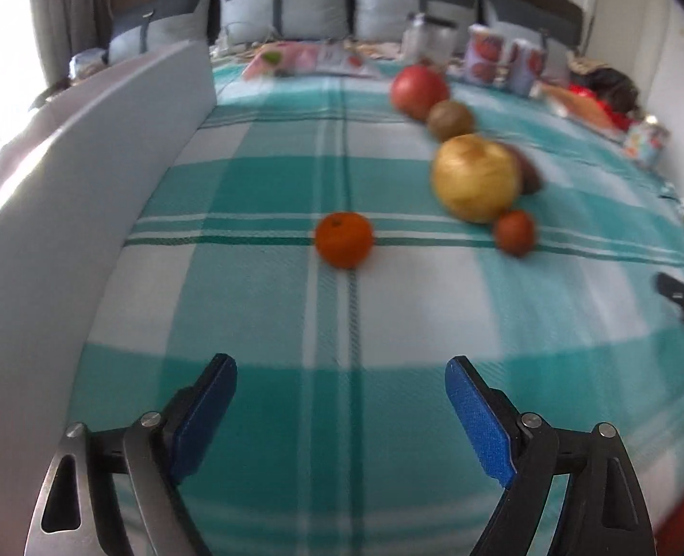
Q: distance from camera to the kiwi at (450,120) in cm?
A: That's 23.1 cm.
Q: depth from camera for the teal checked cloth at (256,296)
Use cm.
A: Approximately 15.6 cm.
Q: What's the depth of the jar at (422,31) in this frame in cm?
A: The depth is 34.0 cm.
Q: Guess how far the red apple at (418,90) is from the lens. Use cm.
A: The depth is 24.9 cm.
Q: distance from camera to the orange mandarin at (344,239) in cm?
A: It's roughly 15.4 cm from the lens.
Q: please estimate depth for the surface at (317,129)
Use cm.
A: The surface at (317,129) sits about 26.5 cm away.
